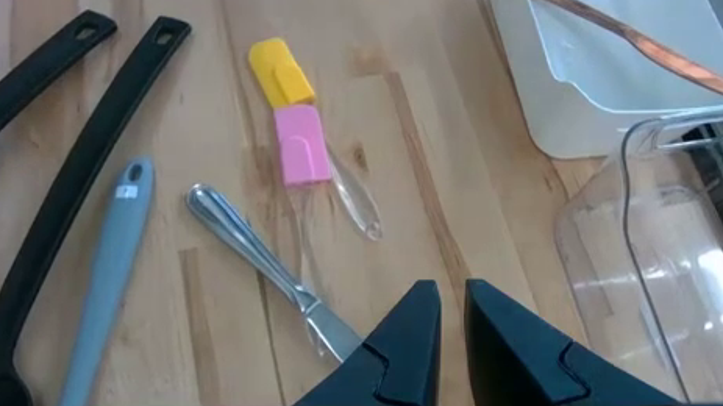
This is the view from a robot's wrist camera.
- Please give distance of the copper-coloured utensil located at (641, 38) from point (281, 13). [inches] Format: JSON
- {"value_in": 11.0}
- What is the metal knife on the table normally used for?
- It is normally used for cutting or spreading food.
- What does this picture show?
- A gripper is above a wooden surface with several kitchen utensils and a couple of containers on it.
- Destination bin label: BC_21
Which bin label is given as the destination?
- BC_21
- What's the camera depth reading for point (189, 295)? [inches] Format: JSON
- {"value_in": 12.4}
- Camera distance of point (469, 33)? [inches] Format: JSON
- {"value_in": 16.6}
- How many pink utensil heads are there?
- Just one.
- Estimate the real-world distance between point (642, 288) and point (324, 116). [inches] Format: JSON
- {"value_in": 10.4}
